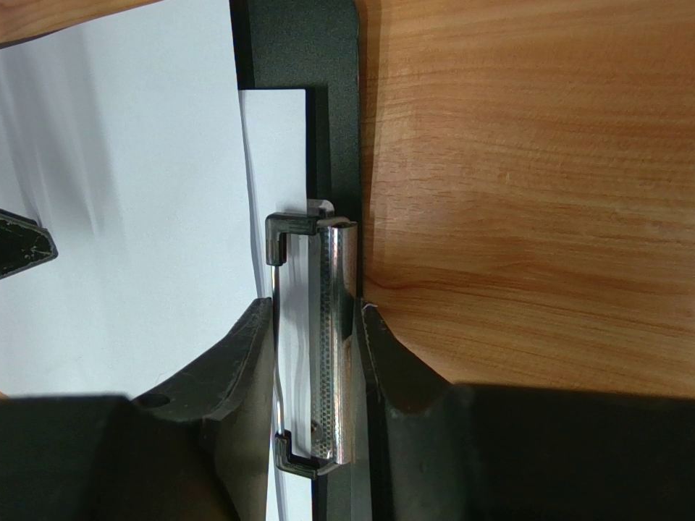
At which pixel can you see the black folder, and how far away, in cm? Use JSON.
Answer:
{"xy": [297, 43], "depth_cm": 13.9}

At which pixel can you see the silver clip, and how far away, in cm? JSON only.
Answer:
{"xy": [339, 270], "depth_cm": 14.8}

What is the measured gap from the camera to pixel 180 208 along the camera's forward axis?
18.2 centimetres

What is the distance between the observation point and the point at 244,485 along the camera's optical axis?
0.083 m

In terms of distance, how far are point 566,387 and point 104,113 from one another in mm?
198

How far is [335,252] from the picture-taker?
0.146 m

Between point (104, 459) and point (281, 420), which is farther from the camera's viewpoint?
point (281, 420)

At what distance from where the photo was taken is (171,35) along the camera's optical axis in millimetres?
161

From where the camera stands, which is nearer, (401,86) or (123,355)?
(401,86)

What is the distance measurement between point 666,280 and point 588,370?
0.098 ft

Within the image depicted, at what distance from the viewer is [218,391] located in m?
0.078

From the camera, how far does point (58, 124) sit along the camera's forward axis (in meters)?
0.207

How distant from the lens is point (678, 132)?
4.14 inches

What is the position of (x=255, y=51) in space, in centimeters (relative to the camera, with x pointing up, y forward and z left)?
(6.7, 14.7, 3.0)

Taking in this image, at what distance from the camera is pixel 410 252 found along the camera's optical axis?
142 mm

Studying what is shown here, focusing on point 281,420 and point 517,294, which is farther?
point 281,420

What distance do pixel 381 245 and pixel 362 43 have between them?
0.192ft

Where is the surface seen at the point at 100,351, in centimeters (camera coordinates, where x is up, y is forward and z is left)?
(-4.9, 24.1, 13.4)
